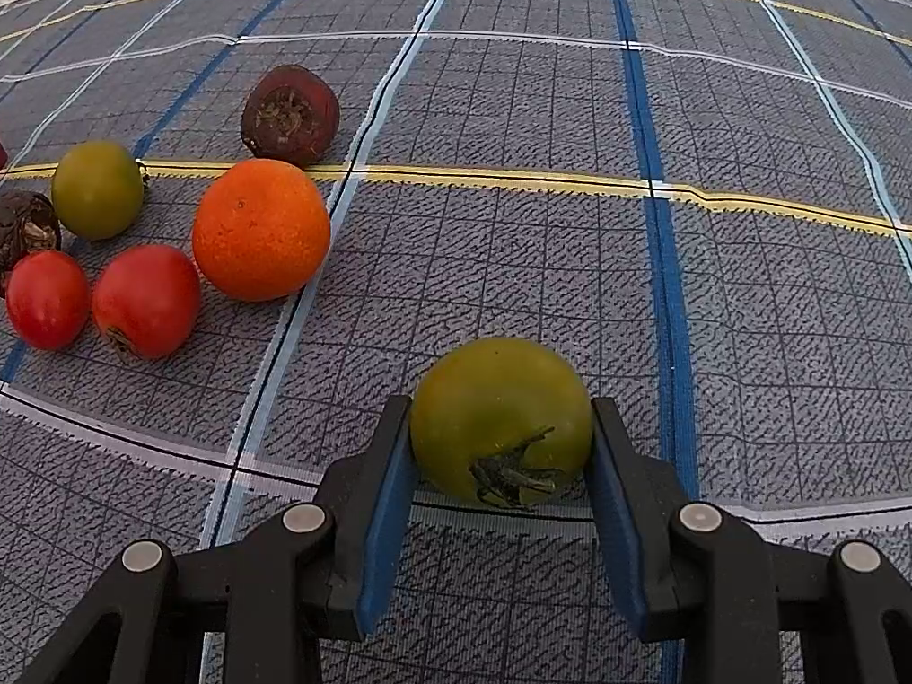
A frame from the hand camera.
Shifting the green fruit seen at (500,423) which way, left or right in the camera view, would widen the horizontal gap between it and the dark brown fruit seen at (290,110)? Format: JSON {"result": "right"}
If a depth image from this camera shows near things brighter, would the dark brown fruit seen at (290,110) appear brighter than the green fruit seen at (500,423)? Format: JSON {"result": "no"}
Numbering them 1 and 2 from the right in this photo, which gets number 1, the green fruit seen at (500,423) or the dark brown fruit seen at (290,110)? Format: JSON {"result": "the green fruit"}
When painting this scene from back to front, would the green fruit seen at (500,423) be painted after the dark brown fruit seen at (290,110)? Format: JSON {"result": "yes"}
